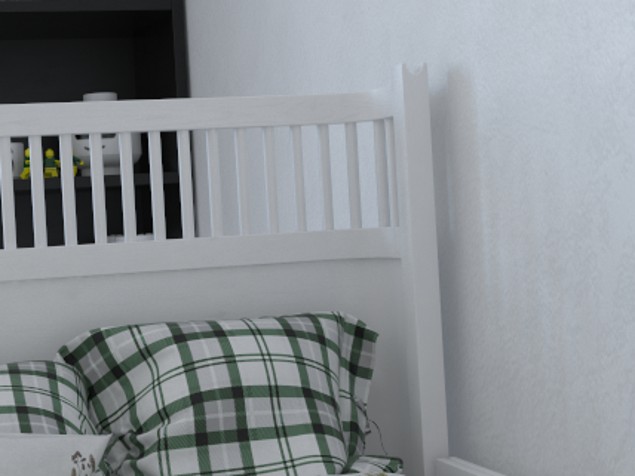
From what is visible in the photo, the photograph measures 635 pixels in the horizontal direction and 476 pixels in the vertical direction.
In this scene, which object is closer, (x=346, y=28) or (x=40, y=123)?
(x=40, y=123)

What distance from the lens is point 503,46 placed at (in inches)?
47.9

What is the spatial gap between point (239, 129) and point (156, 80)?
107 centimetres

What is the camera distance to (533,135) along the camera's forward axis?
1177 mm

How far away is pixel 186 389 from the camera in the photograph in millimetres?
1196

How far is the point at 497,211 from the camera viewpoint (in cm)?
125

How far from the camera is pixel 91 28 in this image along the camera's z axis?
7.96 feet

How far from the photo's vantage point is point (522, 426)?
123 centimetres

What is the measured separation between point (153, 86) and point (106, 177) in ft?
0.92

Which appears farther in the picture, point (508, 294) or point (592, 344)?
point (508, 294)

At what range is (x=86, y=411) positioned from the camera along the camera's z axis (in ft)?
3.99

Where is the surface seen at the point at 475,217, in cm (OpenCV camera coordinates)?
(15, -2, 129)

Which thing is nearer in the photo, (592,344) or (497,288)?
(592,344)

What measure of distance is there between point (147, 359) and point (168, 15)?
3.88ft

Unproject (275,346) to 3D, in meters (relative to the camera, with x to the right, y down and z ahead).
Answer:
(-0.04, 0.10, 1.25)

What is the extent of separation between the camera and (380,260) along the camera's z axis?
140 cm

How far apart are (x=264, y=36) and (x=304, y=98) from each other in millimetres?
499

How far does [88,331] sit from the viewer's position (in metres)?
1.25

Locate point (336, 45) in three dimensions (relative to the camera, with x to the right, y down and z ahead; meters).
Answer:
(0.02, -0.24, 1.61)

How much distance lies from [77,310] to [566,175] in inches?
19.9

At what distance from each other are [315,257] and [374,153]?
179 mm

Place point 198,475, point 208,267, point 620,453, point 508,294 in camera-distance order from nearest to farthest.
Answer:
point 620,453
point 198,475
point 508,294
point 208,267

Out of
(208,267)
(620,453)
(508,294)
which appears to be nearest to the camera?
(620,453)
